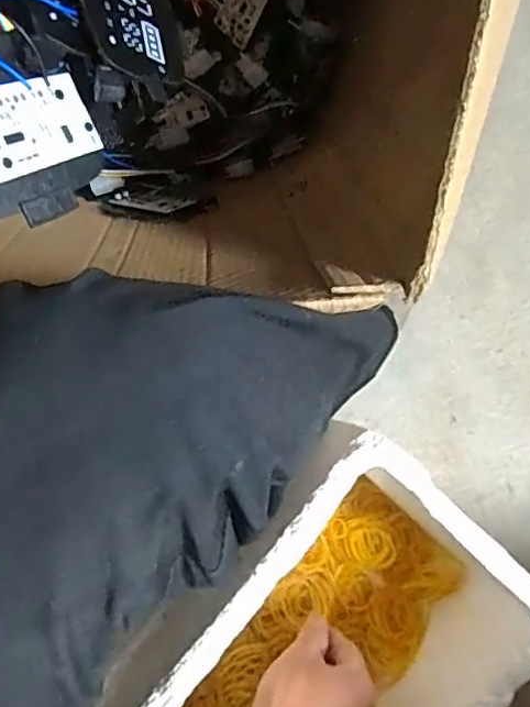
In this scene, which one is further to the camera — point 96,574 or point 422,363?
point 422,363

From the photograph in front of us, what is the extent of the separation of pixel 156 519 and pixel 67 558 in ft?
0.10

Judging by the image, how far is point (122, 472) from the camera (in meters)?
0.19

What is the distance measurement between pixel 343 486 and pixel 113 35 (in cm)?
36.2

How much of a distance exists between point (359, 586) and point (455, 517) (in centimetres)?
19.6

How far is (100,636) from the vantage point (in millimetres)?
232

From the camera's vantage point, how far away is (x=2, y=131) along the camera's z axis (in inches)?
9.10

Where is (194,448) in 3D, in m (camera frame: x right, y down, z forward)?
(-0.022, 0.027, 0.193)

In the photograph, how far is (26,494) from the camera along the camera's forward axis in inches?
7.44

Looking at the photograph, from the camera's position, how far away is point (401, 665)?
0.66 m

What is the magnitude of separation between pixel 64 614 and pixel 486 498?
23.61 inches

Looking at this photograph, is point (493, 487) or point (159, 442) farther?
point (493, 487)

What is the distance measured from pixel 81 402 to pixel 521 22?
78.0 centimetres

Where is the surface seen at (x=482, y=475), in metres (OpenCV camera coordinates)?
(0.230, 0.123, 0.724)

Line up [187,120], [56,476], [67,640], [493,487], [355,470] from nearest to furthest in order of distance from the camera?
[56,476] < [67,640] < [355,470] < [187,120] < [493,487]

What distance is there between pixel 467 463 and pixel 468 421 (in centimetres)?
4.4

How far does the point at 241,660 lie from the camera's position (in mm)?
634

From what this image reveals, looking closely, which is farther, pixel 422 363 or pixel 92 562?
pixel 422 363

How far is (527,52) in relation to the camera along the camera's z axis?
734 millimetres

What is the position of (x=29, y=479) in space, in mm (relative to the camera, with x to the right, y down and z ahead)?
(-71, 37, 188)

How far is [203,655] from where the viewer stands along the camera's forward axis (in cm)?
47.7

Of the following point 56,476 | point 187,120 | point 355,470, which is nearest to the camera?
point 56,476

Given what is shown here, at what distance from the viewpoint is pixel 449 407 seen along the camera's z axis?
2.377 ft
